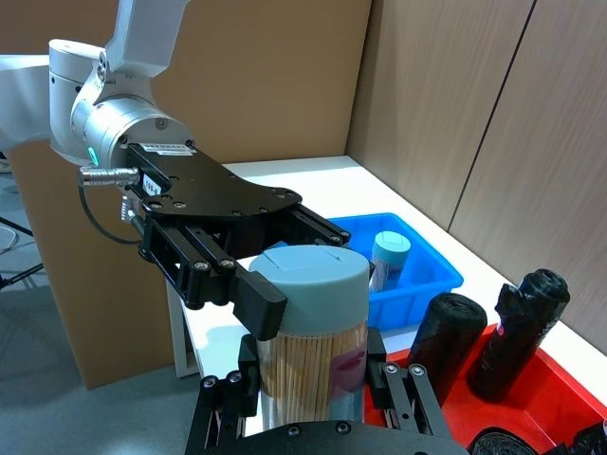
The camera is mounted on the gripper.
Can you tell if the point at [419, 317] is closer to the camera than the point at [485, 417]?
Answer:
no
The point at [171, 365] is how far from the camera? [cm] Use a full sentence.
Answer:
From the look of it, the point at [171, 365] is 111.0 centimeters from the camera.
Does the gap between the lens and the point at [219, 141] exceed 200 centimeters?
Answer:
no
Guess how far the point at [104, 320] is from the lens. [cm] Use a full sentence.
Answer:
The range from the camera to the point at [104, 320] is 91.8 centimeters.
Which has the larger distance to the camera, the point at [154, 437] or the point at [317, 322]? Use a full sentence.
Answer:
Given the point at [154, 437] and the point at [317, 322], the farther one from the lens is the point at [154, 437].
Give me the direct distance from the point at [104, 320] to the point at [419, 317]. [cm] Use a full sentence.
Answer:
The distance from the point at [104, 320] to the point at [419, 317] is 78.0 centimeters.
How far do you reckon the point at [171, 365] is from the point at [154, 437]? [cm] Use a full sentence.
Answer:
The distance of the point at [171, 365] from the point at [154, 437] is about 21.0 centimeters.
